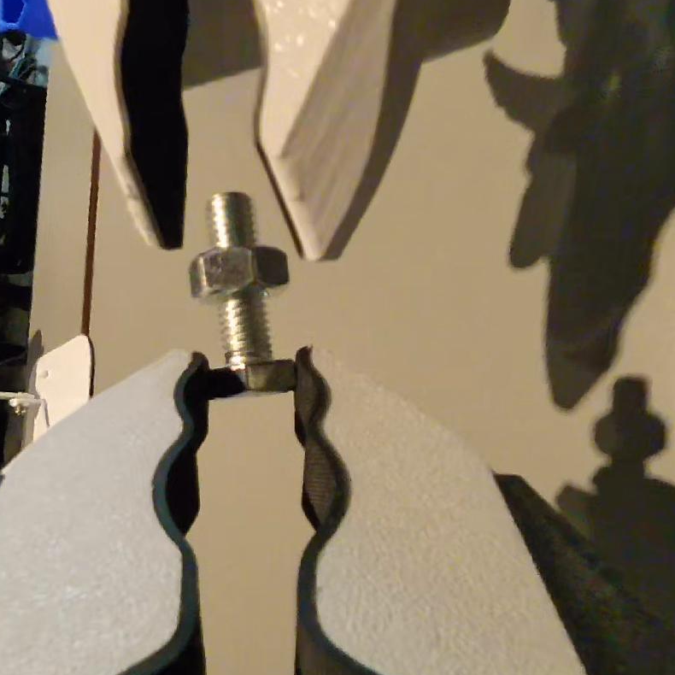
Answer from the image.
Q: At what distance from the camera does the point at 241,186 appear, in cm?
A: About 36.7 cm.
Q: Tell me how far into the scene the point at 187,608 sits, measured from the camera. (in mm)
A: About 71 mm.
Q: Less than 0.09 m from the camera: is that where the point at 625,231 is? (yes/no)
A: No.
